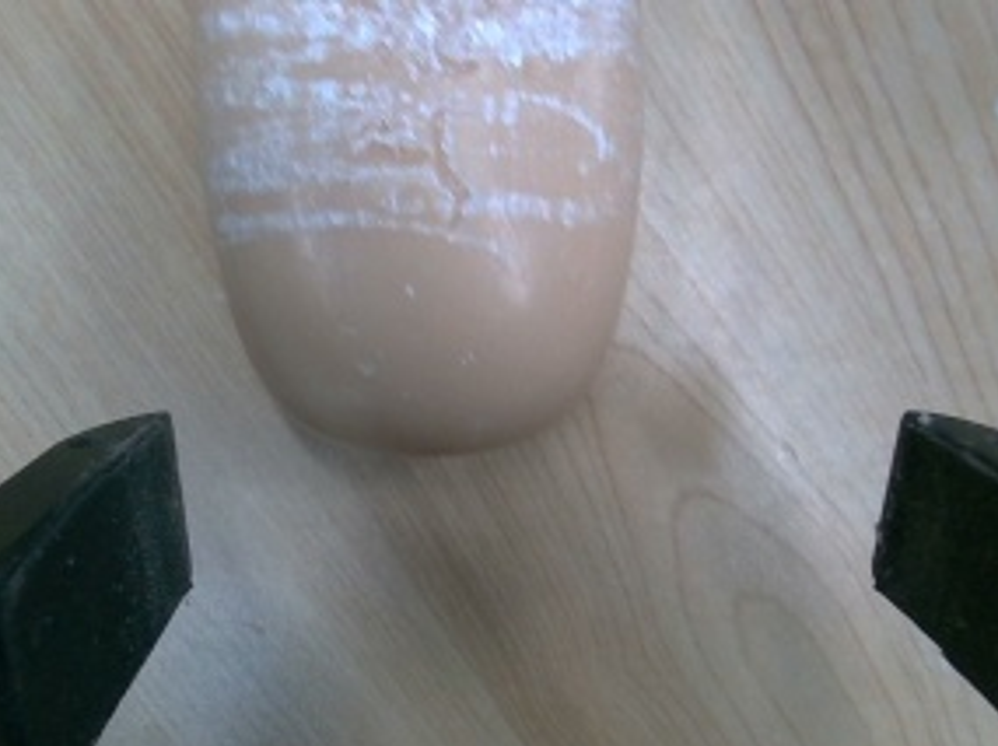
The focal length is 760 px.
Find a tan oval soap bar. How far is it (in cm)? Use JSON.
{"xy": [425, 120], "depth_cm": 9.0}
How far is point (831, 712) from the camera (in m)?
0.14
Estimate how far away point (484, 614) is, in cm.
13.0
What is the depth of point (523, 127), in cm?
9.1
